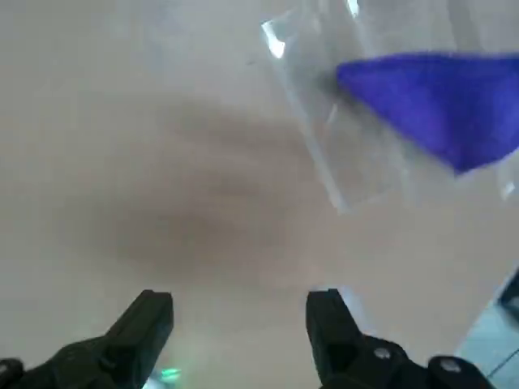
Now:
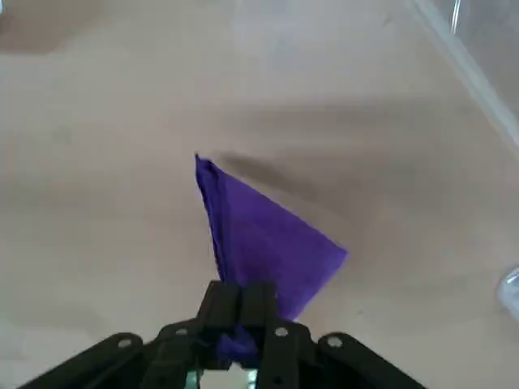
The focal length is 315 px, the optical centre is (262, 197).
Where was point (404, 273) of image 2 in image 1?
[243, 278]
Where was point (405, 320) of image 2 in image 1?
[239, 320]
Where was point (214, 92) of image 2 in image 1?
[90, 77]
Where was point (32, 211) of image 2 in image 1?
out of view
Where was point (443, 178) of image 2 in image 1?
[283, 202]
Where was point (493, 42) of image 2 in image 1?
[330, 104]
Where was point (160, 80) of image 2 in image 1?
[30, 46]
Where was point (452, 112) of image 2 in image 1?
[296, 149]
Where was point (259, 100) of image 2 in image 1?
[135, 97]
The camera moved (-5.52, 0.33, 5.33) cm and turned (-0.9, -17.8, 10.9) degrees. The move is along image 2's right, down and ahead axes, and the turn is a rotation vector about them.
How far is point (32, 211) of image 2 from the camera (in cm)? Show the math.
Match in image 1: out of view, so can't triangulate
Depth ≈ 53.4 cm
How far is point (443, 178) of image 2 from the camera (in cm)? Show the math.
Match in image 1: (283, 202)
Lens distortion: small
With the camera's turn undone = (283, 202) rotated by (0.9, 17.8, -10.9) degrees = (386, 183)
Parallax in x = 386 − 443 = -57 px
Pixels from centre = 386 − 262 = 124 px
Depth = (focal length × move right − pixels from centre × move ahead) ÷ parallax = (315 × (-5.52) − 124 × 5.33) ÷ (-57) = (-1738.8 − 660.92) ÷ (-57) = -2399.72 ÷ (-57) = 42.1 cm
